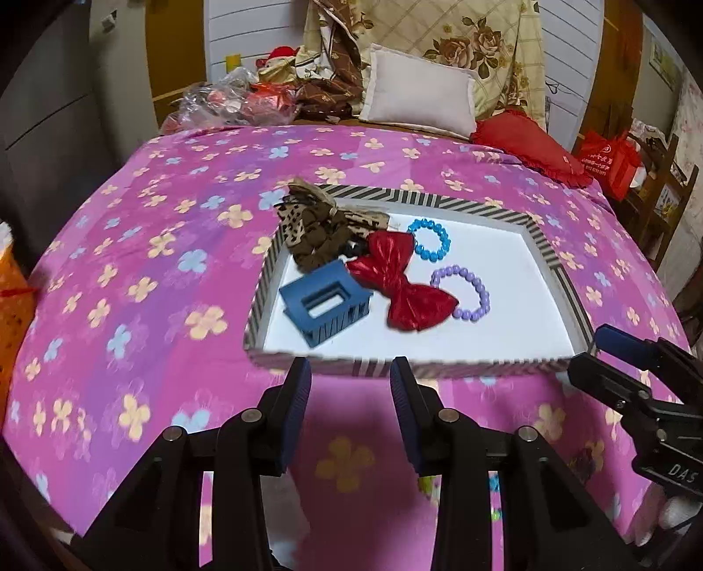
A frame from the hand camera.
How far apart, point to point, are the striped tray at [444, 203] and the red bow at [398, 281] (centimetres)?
15.7 centimetres
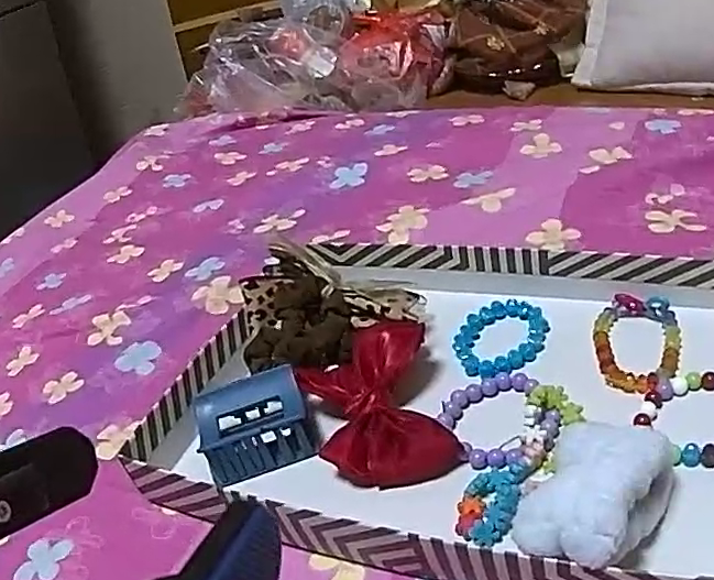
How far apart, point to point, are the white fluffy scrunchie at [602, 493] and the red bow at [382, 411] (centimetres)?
14.9 centimetres
